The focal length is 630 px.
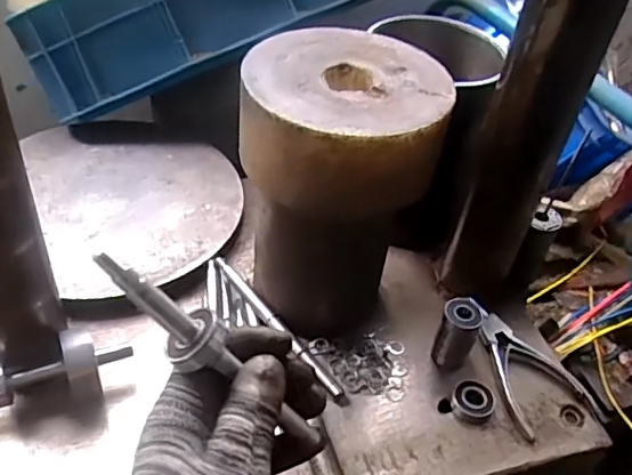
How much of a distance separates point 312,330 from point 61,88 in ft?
1.22

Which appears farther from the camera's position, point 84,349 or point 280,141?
point 84,349

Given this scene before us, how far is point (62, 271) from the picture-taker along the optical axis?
54.6cm

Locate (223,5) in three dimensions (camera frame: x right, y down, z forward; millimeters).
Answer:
(-97, -241, 657)

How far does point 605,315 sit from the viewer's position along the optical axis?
0.66 m

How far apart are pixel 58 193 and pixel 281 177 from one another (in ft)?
0.97

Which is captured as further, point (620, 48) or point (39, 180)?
point (620, 48)

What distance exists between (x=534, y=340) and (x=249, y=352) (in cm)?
33.6

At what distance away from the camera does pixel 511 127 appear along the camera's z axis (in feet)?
1.56

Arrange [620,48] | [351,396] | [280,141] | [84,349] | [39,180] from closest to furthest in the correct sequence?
[280,141] → [84,349] → [351,396] → [39,180] → [620,48]

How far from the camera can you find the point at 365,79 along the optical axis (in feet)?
1.49

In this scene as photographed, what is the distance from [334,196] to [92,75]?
0.37 meters

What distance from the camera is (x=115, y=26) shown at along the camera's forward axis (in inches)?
25.45

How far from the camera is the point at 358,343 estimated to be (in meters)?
0.54

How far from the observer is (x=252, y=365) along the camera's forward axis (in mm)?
304

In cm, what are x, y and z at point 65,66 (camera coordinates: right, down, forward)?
(-25.7, -17.5, 65.0)

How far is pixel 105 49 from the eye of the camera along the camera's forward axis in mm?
654

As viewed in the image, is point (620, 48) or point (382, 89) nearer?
point (382, 89)

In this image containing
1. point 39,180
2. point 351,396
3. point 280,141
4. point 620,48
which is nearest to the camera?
point 280,141

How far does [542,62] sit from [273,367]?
0.29m

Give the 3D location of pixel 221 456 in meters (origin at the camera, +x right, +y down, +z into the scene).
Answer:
(-0.040, 0.093, 0.270)

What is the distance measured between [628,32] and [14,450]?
1.34 meters

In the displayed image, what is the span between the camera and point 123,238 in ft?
1.91
